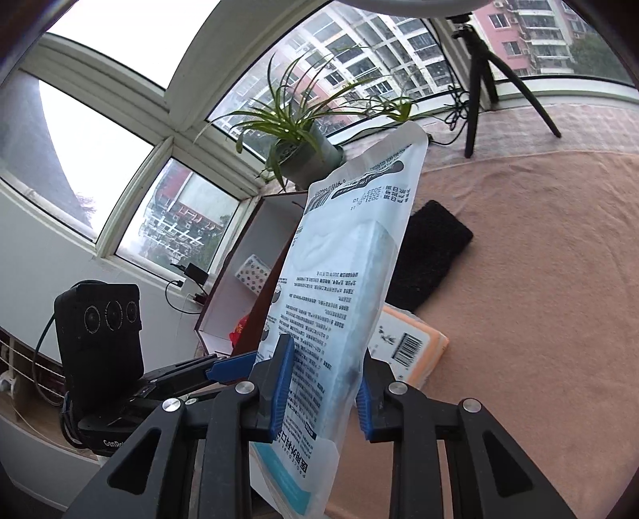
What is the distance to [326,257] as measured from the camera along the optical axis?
0.13 meters

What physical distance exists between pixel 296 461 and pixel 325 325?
7.1 centimetres

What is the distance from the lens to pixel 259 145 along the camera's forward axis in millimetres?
677

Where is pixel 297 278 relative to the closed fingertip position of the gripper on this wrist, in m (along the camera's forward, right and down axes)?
(0.023, -0.015, -0.036)

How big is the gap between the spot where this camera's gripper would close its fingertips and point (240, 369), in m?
0.08

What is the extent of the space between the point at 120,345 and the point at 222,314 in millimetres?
341

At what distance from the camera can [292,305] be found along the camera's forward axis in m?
0.14

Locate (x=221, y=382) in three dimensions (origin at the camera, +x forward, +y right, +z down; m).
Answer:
(0.168, -0.077, 0.081)

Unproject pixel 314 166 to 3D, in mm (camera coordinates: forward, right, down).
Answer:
(474, -14, -229)

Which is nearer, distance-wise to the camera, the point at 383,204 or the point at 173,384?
the point at 383,204

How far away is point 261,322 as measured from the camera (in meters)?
0.32

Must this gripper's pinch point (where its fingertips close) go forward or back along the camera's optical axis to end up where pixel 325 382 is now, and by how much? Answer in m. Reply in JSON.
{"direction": "back", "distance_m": 0.029}

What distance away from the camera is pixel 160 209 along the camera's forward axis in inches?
24.09

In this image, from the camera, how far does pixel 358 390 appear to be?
0.09 metres

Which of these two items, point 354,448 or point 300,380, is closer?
point 300,380

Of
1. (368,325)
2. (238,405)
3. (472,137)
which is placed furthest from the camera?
(472,137)

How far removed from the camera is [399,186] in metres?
0.11

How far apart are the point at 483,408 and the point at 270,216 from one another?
0.48 metres

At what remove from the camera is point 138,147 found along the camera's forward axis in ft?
1.73

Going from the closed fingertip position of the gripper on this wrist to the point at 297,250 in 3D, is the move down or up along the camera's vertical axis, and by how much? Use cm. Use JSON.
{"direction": "up", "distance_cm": 5.4}

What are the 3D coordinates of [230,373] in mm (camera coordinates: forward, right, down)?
(169, -69, 73)

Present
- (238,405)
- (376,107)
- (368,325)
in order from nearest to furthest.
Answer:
(238,405) < (368,325) < (376,107)

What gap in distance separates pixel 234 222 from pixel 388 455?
760 millimetres

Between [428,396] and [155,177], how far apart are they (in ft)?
2.69

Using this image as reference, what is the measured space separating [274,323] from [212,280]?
556mm

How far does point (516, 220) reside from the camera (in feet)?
0.71

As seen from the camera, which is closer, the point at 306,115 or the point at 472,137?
the point at 472,137
